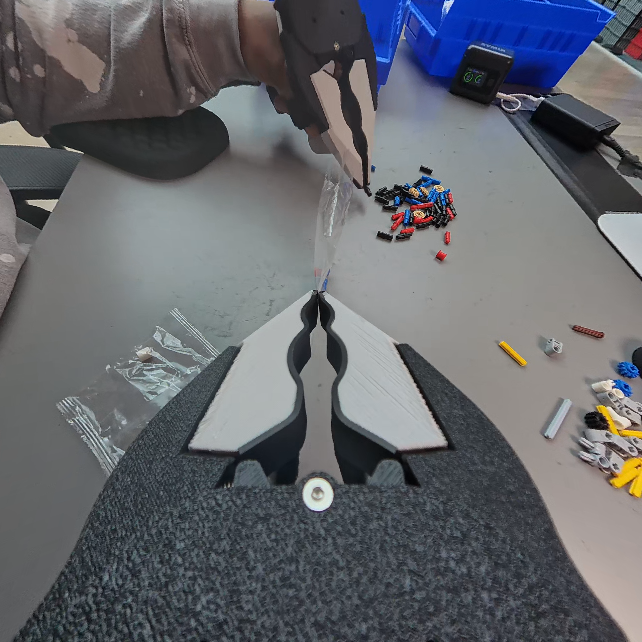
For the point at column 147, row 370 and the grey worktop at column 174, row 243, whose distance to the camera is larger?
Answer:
The grey worktop at column 174, row 243.
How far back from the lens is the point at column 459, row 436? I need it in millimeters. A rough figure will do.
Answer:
66mm.
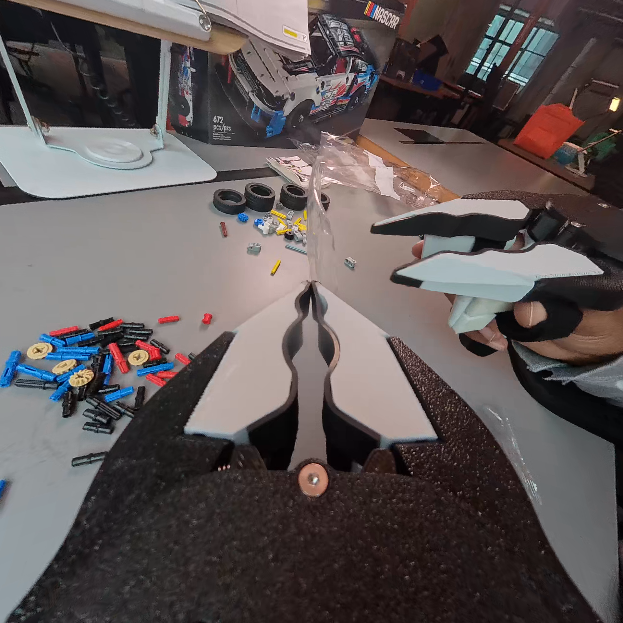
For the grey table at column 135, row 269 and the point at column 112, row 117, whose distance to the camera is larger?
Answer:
The point at column 112, row 117.
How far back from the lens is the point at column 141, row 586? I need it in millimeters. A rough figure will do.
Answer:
39mm.
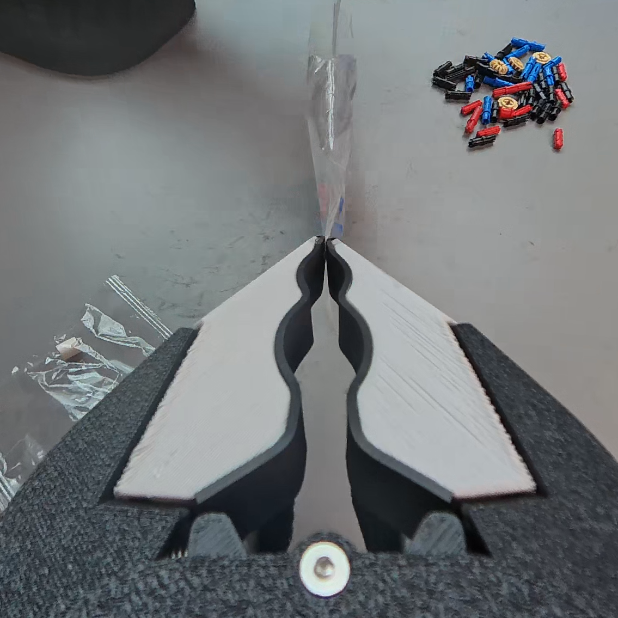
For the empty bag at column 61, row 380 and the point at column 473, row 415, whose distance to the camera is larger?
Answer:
The empty bag at column 61, row 380.
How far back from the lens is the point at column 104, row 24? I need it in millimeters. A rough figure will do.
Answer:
287mm.
